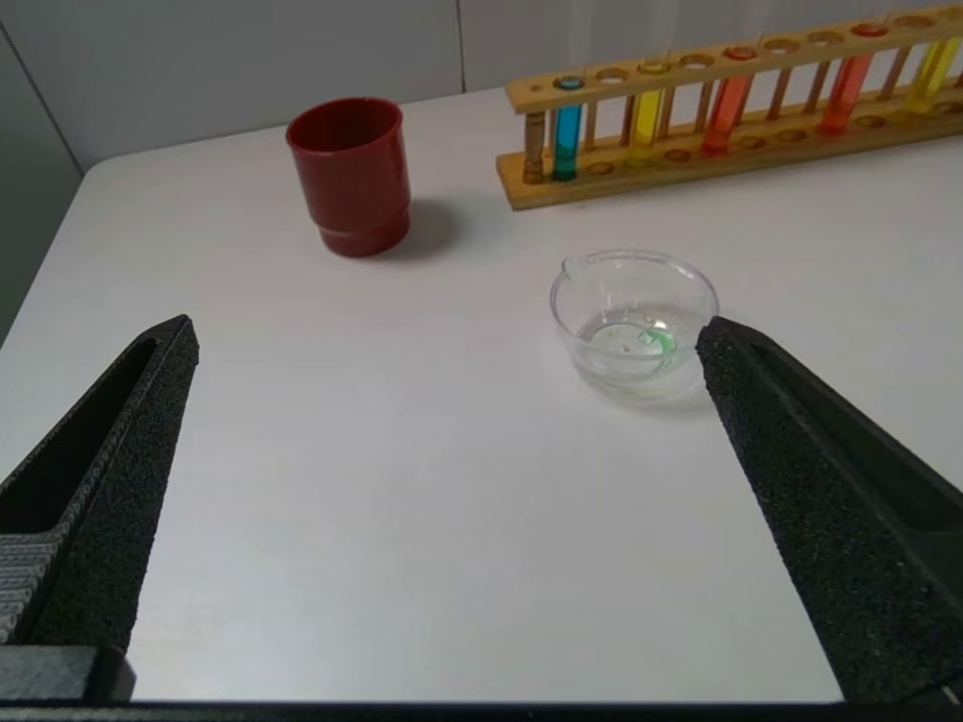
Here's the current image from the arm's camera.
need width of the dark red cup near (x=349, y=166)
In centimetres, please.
7.4 cm
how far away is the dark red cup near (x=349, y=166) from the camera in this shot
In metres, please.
0.424 m
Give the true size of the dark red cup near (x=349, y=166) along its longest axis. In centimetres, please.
11.5 cm
